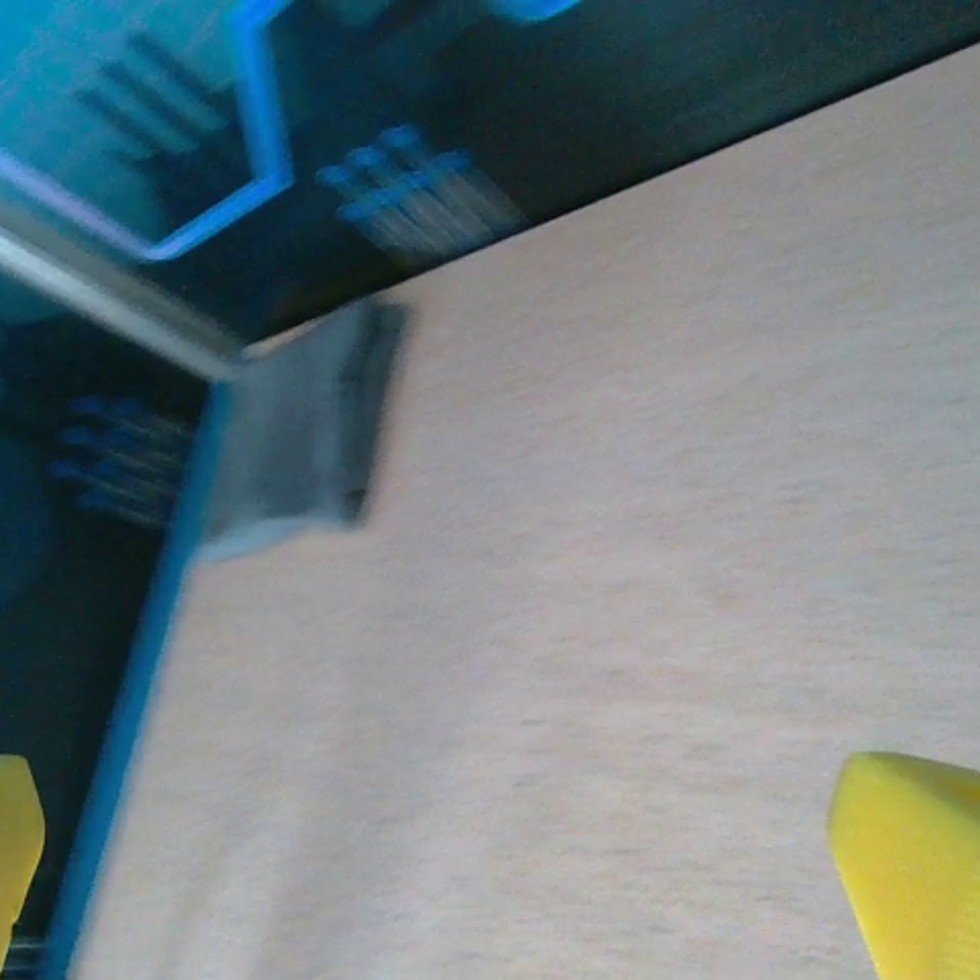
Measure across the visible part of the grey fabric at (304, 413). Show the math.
True size ≈ 21.0 cm
Edges: (277, 542), (326, 316)
Apparent size = √((326 - 277)² + (542 - 316)²) = 231 px
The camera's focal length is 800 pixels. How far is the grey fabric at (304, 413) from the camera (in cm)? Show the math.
Distance from the camera = focal length · true size / apparent size = 800 · 21.0 / 231 = 72.7 cm
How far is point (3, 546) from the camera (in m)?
0.771
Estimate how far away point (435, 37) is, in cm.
50.6
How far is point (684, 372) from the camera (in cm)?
48.7
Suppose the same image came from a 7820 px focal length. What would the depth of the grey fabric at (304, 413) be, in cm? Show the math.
Distance from the camera = focal length · true size / apparent size = 7820 · 21.0 / 231 = 710.9 cm
